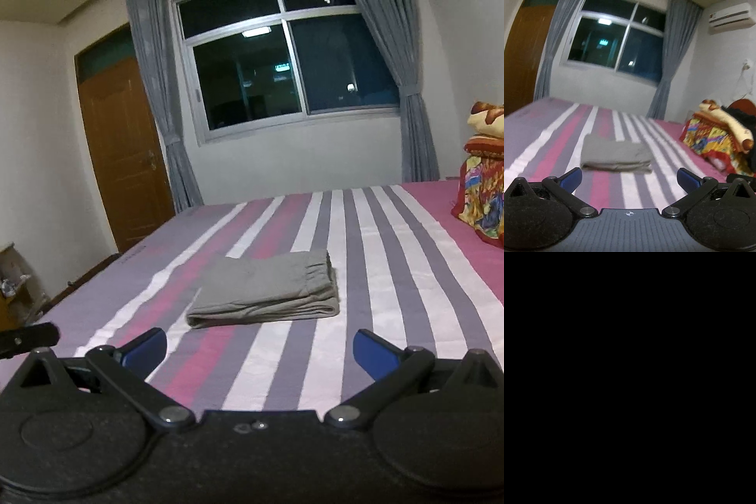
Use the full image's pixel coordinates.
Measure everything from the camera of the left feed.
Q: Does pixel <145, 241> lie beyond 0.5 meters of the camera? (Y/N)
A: Y.
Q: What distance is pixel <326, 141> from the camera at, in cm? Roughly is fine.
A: 197 centimeters.
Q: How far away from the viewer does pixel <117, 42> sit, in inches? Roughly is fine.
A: 77 inches.
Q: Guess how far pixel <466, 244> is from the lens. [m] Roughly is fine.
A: 0.60 meters.
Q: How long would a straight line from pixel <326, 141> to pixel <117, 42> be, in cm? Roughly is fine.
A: 216 centimeters.
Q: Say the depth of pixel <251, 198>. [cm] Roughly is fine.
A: 226 centimeters.
